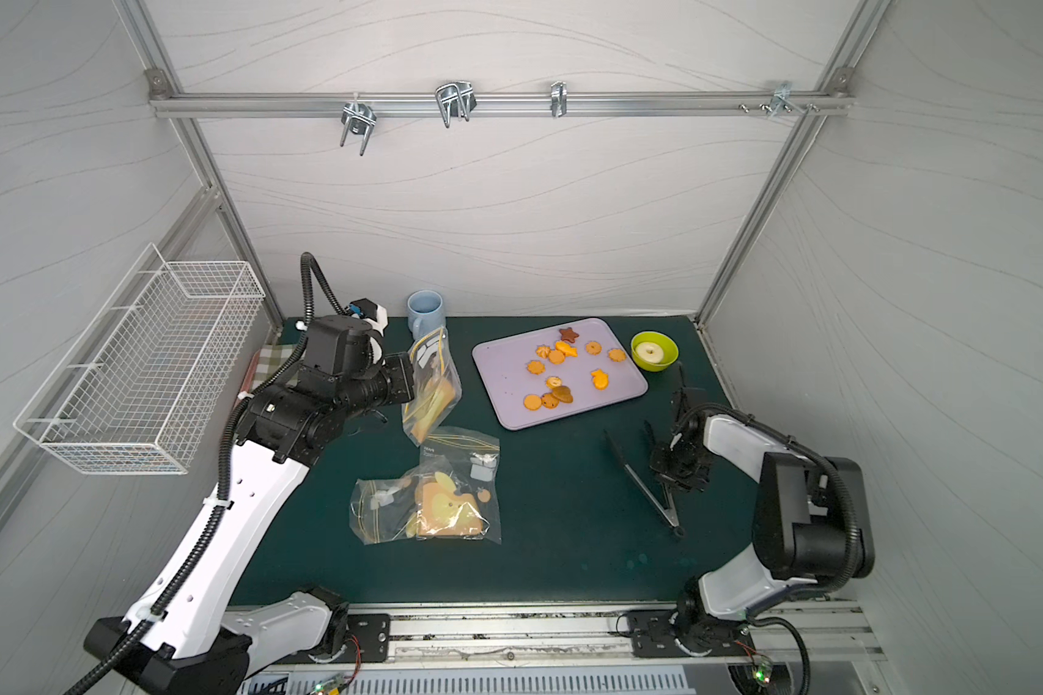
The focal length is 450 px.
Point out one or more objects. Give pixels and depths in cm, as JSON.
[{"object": "clear zip bag with duck", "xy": [431, 501], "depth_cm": 86.1}]
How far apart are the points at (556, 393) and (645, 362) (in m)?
0.250
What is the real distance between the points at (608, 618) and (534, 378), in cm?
52.8
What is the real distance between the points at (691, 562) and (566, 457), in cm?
30.0
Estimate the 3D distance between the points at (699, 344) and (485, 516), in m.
0.752
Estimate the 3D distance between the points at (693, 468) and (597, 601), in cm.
29.4
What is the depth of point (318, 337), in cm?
48.2
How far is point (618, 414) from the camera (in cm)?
103.0
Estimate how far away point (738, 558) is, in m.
0.588
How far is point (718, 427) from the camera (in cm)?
67.3
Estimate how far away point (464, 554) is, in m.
0.835
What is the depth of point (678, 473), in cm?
83.1
